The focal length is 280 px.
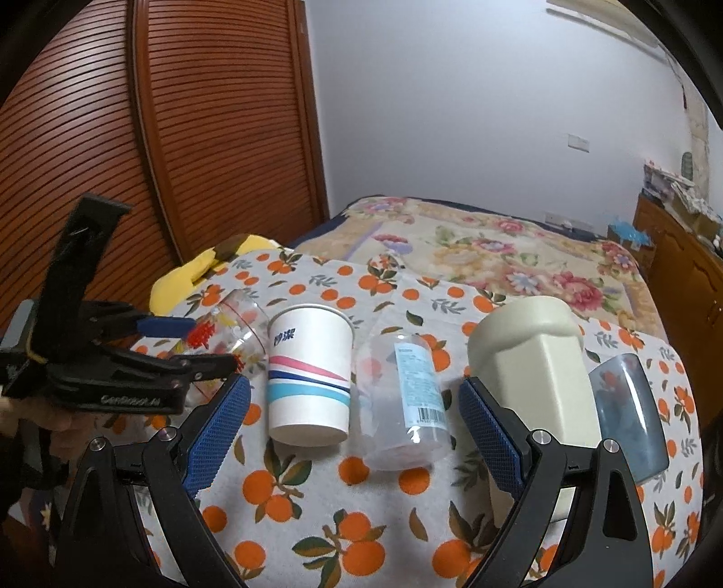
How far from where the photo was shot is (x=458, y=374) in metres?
0.22

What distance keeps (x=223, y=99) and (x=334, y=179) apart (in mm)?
1646

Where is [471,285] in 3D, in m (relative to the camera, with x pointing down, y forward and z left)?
(-0.042, 0.750, -0.337)

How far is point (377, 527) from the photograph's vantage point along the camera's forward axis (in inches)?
5.13

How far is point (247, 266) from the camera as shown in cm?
38.5

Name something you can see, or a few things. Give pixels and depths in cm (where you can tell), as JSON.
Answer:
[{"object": "floral bed", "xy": [497, 244], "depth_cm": 92.4}, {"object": "blue-grey translucent cup", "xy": [633, 407]}, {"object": "orange-print cloth", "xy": [344, 520], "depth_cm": 13.5}, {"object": "label", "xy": [407, 398], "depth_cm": 14.8}, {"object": "cream cup", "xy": [533, 362], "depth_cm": 13.0}]

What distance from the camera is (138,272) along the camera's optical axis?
23.38 inches

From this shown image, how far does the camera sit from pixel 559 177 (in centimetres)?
141.2

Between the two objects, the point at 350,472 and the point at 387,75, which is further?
the point at 387,75

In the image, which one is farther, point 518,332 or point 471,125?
point 471,125

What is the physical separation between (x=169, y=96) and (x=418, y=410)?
0.88 meters

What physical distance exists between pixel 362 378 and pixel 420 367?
0.04 metres

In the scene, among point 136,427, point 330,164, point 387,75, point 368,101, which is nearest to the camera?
point 136,427

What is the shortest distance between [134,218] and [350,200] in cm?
193.4

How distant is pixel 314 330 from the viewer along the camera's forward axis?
0.19 meters

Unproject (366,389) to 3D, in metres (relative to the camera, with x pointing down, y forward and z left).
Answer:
(0.058, 0.173, -0.008)

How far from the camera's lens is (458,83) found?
1.34 metres

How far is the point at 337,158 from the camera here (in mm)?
2086
